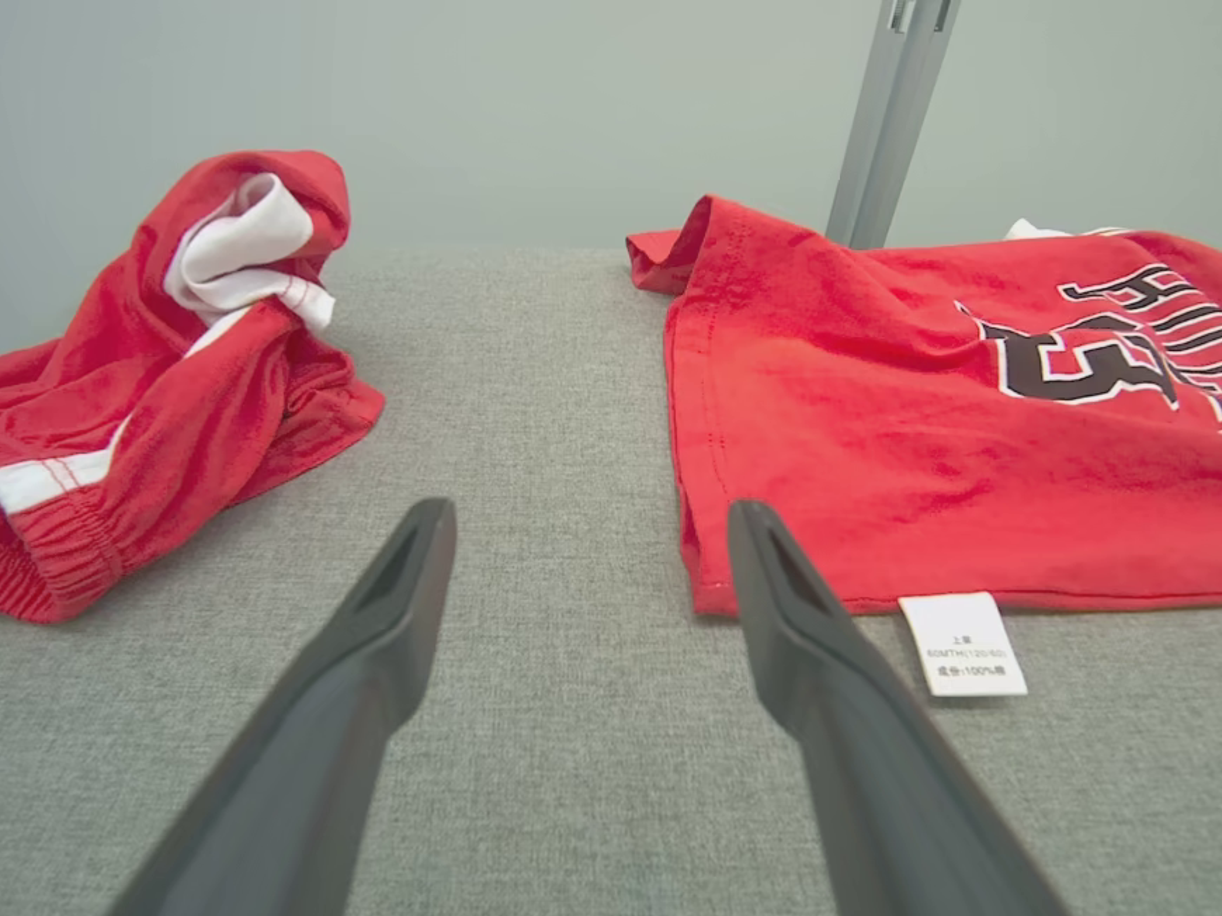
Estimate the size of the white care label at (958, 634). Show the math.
Physical span ≈ 2.8 cm
Edge pixels: (944, 594), (980, 694)
Span in pixels = √((980 - 944)² + (694 - 594)²) = 106 px
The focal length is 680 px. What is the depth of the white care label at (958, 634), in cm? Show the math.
Distance from the camera = focal length · physical span / span in pixels = 680 · 2.8 / 106 = 18.0 cm
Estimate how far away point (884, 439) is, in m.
0.249
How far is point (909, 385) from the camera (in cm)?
26.7
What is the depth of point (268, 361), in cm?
22.3
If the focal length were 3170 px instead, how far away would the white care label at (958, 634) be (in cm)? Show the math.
Distance from the camera = focal length · physical span / span in pixels = 3170 · 2.8 / 106 = 83.7 cm
